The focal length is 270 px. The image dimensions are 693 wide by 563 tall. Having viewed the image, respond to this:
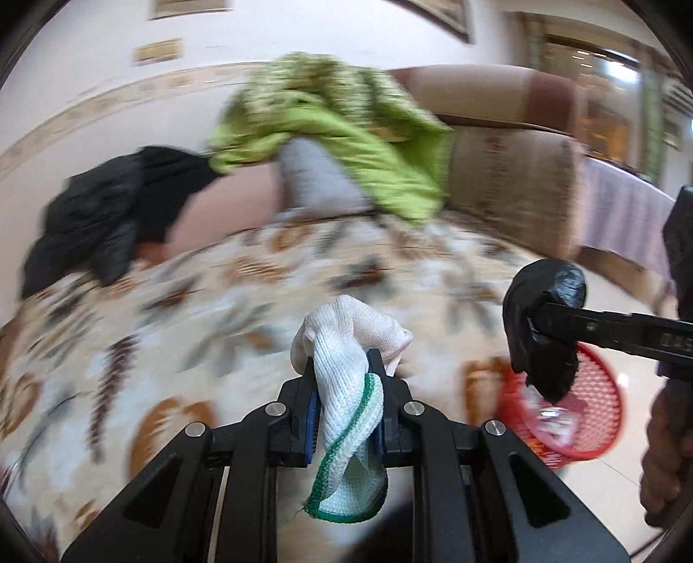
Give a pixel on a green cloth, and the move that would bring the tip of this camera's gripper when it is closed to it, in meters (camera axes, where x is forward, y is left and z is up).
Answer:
(347,130), offset (0.565, -0.006, 0.506)

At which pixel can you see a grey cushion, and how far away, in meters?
(321, 178), 0.691 meters

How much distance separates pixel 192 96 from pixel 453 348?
1090mm

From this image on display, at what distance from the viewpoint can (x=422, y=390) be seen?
27.4 centimetres

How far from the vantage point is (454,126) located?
69.8 centimetres

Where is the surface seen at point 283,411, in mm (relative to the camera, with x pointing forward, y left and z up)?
(75, 19, -38)

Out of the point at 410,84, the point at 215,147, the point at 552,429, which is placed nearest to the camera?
the point at 552,429

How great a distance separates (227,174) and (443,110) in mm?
716

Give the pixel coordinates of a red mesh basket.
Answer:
(602, 390)

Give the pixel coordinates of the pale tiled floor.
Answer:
(615,468)

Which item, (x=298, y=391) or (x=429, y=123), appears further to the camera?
(x=429, y=123)

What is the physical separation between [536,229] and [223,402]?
737 mm

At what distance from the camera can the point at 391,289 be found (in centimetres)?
43.9

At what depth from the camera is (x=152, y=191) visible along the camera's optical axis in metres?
0.561

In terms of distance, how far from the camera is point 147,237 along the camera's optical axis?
1.833 ft

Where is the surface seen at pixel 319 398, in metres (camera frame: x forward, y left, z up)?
(0.087, 0.009, -0.038)

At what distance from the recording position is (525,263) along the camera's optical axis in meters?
0.504

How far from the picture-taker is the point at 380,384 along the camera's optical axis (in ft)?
0.278

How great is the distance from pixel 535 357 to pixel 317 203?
0.640 metres

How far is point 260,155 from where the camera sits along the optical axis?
71.5 centimetres

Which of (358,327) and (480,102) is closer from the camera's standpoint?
(358,327)

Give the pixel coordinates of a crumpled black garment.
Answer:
[117, 217]

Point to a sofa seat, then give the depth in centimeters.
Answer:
(243, 277), 47.8 centimeters
